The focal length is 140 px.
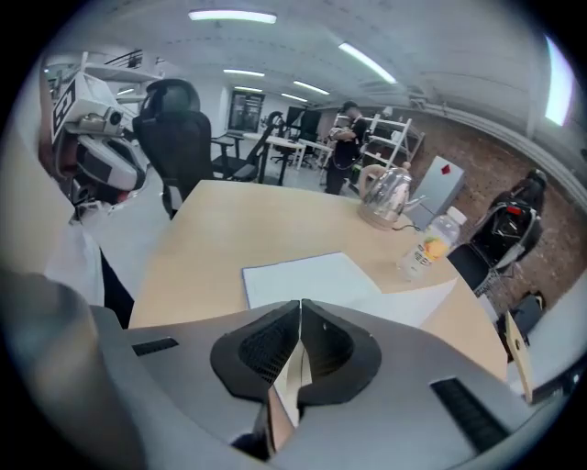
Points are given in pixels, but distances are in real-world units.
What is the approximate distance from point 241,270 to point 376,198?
457 millimetres

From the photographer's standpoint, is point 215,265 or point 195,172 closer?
point 215,265

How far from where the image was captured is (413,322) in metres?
0.198

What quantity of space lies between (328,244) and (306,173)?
350.3cm

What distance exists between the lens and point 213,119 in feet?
11.931

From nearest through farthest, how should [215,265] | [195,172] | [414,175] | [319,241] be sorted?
1. [215,265]
2. [319,241]
3. [195,172]
4. [414,175]

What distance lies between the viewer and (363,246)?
34.3 cm

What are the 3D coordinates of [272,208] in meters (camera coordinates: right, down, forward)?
(-0.069, -0.067, 0.365)

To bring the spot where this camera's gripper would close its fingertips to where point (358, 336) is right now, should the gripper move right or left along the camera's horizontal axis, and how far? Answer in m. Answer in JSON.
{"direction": "right", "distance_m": 0.034}

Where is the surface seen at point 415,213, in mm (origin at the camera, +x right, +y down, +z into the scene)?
(1974, -349, 1954)

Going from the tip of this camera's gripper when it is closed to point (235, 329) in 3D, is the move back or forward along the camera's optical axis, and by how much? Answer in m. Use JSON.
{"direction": "back", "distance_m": 0.049}

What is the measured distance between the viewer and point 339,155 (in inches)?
74.33

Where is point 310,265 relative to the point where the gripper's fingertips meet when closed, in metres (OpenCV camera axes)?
(0.028, 0.006, 0.146)

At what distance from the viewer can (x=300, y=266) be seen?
0.803 ft

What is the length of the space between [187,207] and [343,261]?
14.99 inches

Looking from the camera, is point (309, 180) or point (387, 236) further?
point (309, 180)

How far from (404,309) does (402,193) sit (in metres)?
0.349

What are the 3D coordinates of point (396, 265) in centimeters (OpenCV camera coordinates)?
(25.3, 8.2, 31.3)

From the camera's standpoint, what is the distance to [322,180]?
10.942ft

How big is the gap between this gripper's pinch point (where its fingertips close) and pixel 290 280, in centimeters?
11.5

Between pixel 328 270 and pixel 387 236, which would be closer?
pixel 328 270

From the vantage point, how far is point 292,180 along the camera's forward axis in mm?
2851

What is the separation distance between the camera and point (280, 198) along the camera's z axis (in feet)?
1.364

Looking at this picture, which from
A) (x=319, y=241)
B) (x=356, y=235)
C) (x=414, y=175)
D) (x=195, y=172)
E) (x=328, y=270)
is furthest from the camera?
(x=414, y=175)

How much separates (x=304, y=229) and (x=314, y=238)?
1.28 inches

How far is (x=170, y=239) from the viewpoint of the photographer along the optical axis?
0.678 ft

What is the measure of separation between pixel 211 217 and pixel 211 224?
0.027 metres
